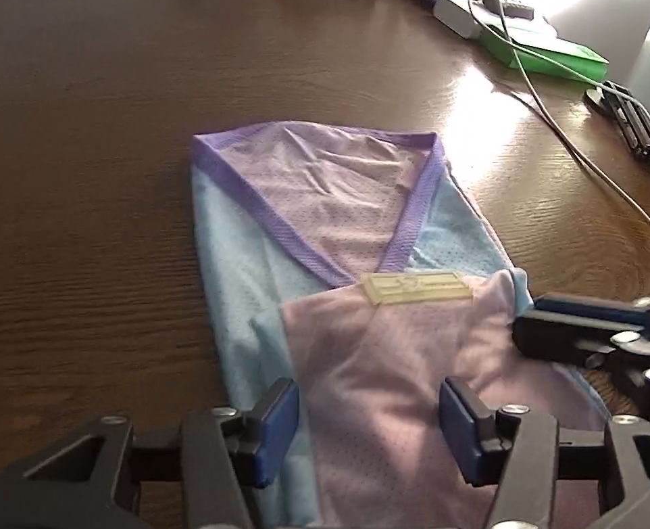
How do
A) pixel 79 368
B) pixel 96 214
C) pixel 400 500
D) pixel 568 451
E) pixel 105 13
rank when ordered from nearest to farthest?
pixel 568 451 < pixel 400 500 < pixel 79 368 < pixel 96 214 < pixel 105 13

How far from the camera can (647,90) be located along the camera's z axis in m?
0.90

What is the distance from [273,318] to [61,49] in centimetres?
28.5

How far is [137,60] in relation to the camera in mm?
321

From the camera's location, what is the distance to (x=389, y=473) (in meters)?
0.15

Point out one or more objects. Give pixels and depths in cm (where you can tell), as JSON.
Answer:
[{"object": "garment", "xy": [351, 282]}, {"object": "brown table", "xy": [0, 160], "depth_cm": 22.9}, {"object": "small yellowish label", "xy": [417, 287], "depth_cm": 20.0}]

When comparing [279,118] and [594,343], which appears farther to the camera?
[279,118]

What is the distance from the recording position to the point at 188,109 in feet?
0.95

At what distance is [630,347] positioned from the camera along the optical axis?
145 mm

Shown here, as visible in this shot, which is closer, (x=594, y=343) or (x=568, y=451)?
(x=568, y=451)

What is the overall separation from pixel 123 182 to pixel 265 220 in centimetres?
7.7

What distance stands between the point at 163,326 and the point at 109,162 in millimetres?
108

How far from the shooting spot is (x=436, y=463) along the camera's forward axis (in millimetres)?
153

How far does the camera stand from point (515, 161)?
32.9cm

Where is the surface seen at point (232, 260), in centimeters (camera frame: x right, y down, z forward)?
(-3.8, -0.2, 20.9)

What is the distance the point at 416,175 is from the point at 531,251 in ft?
0.26

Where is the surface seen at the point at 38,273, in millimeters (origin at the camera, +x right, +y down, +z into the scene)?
(-121, 4, 189)

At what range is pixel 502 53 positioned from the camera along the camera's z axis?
1.496 ft
